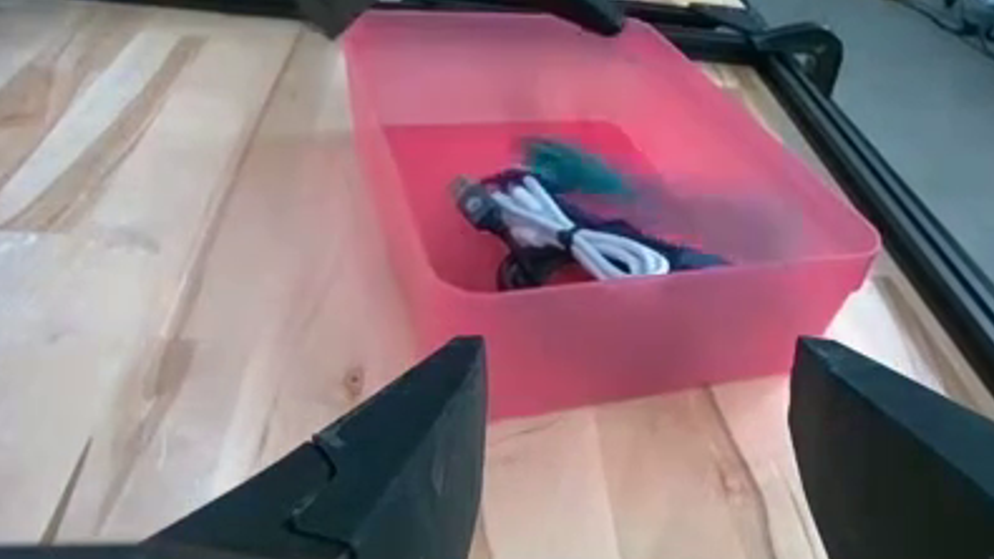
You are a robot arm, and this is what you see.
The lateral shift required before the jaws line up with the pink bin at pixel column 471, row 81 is 7.6 centimetres left.
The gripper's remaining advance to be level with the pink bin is 40.3 centimetres.
